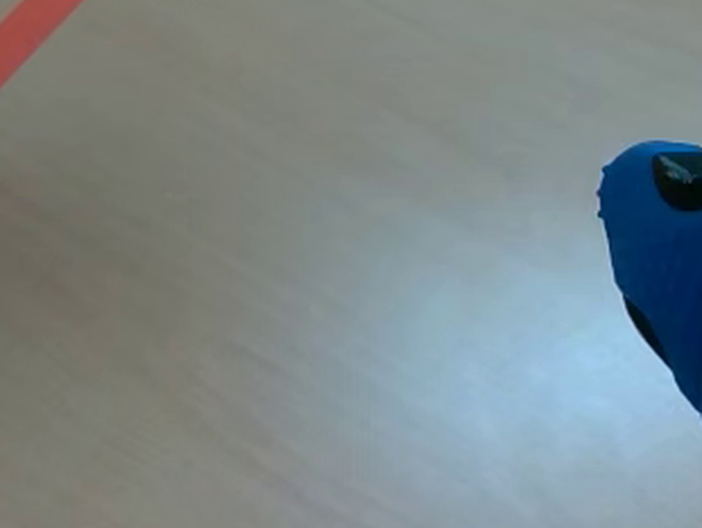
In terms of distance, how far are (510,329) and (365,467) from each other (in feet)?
0.234

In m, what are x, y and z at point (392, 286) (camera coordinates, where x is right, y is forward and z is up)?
(0.015, 0.321, -0.007)

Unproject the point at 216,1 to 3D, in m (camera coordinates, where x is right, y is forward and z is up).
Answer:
(-0.056, 0.357, 0.109)

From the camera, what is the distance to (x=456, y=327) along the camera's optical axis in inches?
12.55

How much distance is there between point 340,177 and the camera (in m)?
0.334

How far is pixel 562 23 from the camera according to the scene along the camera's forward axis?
375mm

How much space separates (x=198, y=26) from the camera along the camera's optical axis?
0.351 meters

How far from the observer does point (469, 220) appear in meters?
0.335

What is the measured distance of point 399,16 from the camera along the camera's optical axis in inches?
14.41

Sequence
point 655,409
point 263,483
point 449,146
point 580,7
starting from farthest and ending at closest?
point 580,7
point 449,146
point 655,409
point 263,483

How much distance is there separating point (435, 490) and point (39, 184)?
174 millimetres

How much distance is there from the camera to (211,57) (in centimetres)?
34.6

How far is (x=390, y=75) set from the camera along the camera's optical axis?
0.354 m

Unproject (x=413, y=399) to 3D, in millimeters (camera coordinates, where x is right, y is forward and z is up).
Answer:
(21, 307, -45)

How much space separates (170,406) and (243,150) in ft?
0.323

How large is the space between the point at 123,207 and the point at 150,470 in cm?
9.2

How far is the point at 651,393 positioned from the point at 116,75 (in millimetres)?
229

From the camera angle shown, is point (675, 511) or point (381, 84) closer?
point (675, 511)

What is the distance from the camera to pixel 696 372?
97mm

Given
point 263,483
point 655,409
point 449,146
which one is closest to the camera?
point 263,483

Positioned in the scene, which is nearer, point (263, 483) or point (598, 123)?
point (263, 483)

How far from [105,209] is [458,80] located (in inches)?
5.86

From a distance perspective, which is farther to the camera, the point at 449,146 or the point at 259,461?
the point at 449,146
